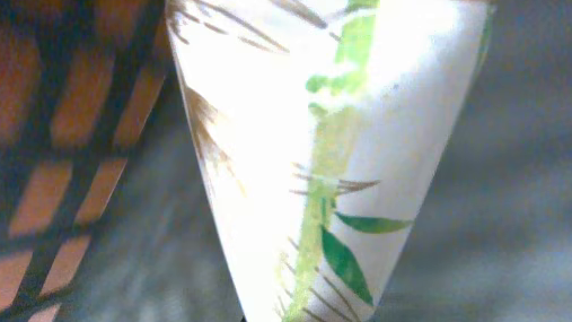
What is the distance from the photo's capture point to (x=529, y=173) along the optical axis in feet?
0.40

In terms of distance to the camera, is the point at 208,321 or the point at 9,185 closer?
the point at 9,185

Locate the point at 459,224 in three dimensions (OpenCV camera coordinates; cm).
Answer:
(6.4, 2.3, 13.0)

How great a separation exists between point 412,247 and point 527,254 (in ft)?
0.13

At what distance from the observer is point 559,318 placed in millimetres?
124

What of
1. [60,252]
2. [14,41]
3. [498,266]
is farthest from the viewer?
[60,252]

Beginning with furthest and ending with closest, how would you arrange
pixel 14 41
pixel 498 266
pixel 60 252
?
pixel 60 252, pixel 498 266, pixel 14 41

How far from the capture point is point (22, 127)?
118mm

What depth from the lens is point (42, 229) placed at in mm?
143

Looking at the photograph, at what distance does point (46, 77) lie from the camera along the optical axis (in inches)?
4.61

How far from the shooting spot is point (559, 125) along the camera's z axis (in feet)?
0.39

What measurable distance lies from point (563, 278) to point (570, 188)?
3.3 cm

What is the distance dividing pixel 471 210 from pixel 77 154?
0.15 meters

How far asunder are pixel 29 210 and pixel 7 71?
0.172 ft

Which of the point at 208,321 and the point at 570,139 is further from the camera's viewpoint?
the point at 208,321

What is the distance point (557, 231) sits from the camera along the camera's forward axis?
12.1 centimetres

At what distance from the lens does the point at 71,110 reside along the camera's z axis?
0.13m

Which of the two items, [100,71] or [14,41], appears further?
[100,71]

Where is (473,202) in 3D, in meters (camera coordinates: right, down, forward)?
(0.068, 0.015, 0.128)

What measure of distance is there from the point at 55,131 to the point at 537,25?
166mm

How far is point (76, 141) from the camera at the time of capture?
5.40 inches

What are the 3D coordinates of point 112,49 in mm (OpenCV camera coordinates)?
(-60, -39, 131)
